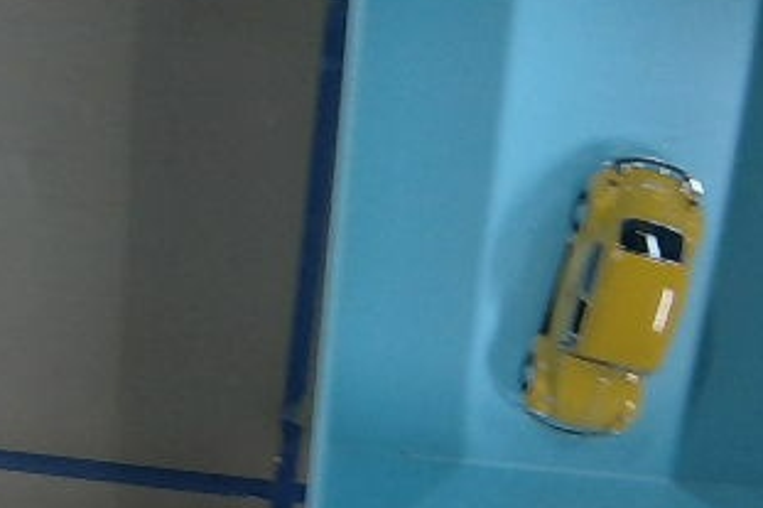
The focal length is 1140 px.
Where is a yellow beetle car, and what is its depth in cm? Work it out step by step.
Position in the image: (619, 300)
Edges: (573, 430), (661, 162)
Size in the image = √((661 − 573)² + (430 − 162)²) = 282 px
Actual size ≈ 11.9 cm
Depth = focal length × actual size / size in the image = 1140 × 11.9 / 282 = 48.1 cm
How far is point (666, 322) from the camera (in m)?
0.454
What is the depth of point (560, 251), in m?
0.488
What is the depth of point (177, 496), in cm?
53.3
